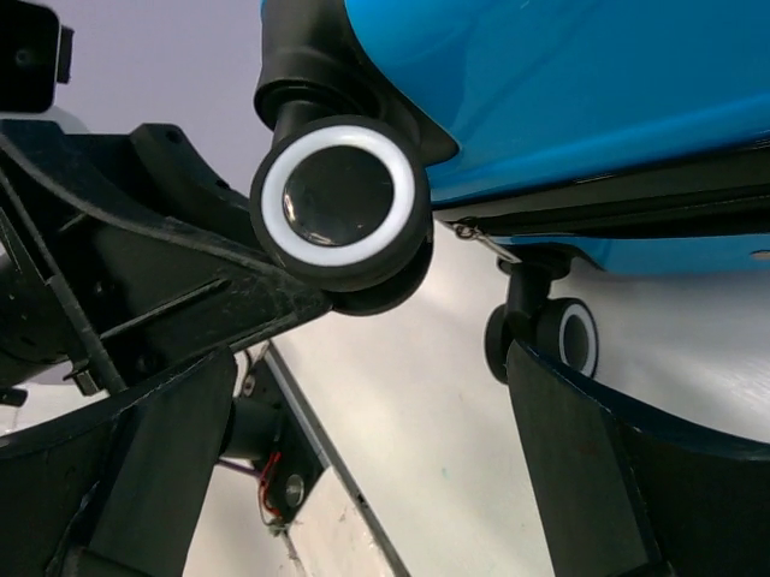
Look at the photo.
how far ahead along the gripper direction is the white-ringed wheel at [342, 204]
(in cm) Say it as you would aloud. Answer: Two centimetres.
